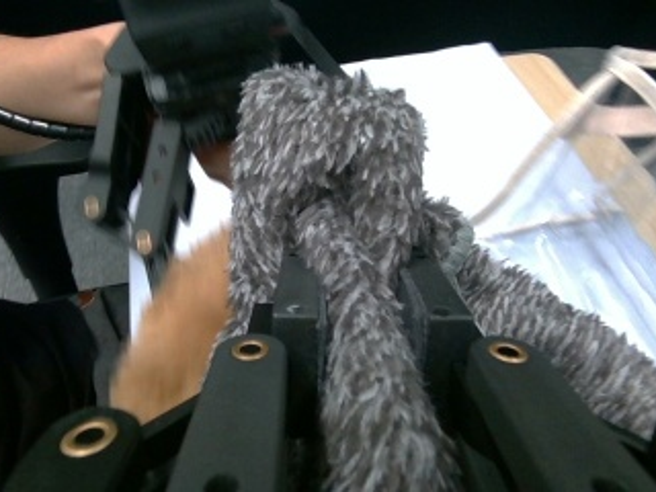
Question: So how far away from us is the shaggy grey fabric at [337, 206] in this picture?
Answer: Approx. 10.0 cm

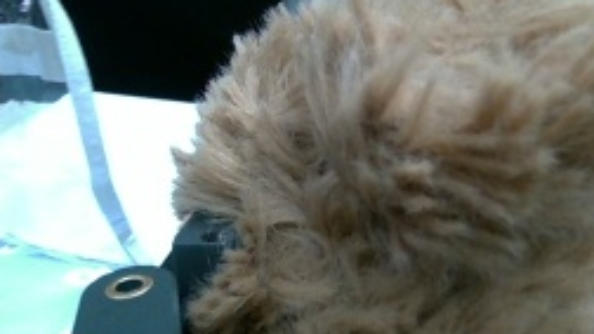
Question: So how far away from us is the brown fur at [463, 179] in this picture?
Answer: Approx. 6.3 cm

